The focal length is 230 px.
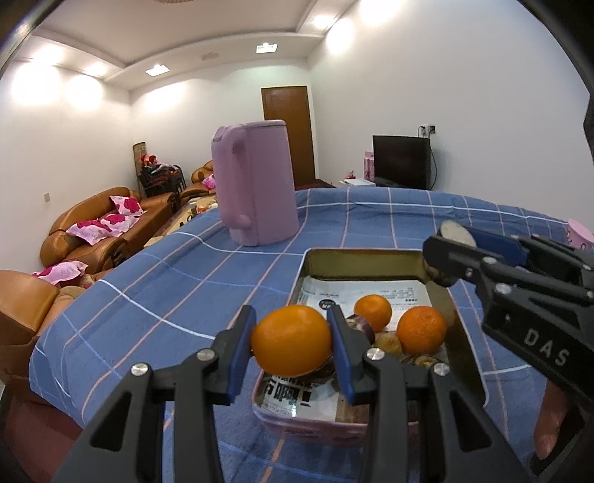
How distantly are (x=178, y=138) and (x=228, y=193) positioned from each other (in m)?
4.262

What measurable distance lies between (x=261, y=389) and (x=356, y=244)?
286 millimetres

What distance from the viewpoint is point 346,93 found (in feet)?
7.899

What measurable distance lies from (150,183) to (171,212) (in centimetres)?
104.9

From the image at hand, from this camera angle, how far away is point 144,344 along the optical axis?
19.4 centimetres

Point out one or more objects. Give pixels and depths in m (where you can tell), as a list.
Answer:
- small pink cup (579, 232)
- tall pink kettle (256, 189): 0.357 m
- blue checked tablecloth (178, 290): 0.283 m
- pink-rimmed tin tray (362, 256): 0.259 m

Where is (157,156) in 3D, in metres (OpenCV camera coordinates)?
(-2.514, -1.841, 3.493)

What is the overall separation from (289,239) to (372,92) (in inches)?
95.29

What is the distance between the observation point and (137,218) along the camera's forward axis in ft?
7.301

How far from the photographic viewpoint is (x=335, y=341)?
96 millimetres

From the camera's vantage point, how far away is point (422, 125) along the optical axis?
4.493 ft

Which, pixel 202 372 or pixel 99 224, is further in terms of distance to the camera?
pixel 99 224

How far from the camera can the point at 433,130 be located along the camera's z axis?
4.236ft

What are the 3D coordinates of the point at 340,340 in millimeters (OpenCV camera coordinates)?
(21, 37, 90)

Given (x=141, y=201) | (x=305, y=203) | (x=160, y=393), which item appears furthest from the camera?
(x=141, y=201)

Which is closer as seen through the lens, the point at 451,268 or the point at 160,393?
the point at 160,393

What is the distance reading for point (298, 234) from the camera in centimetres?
42.6

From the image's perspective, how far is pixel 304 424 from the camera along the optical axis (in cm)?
9.7
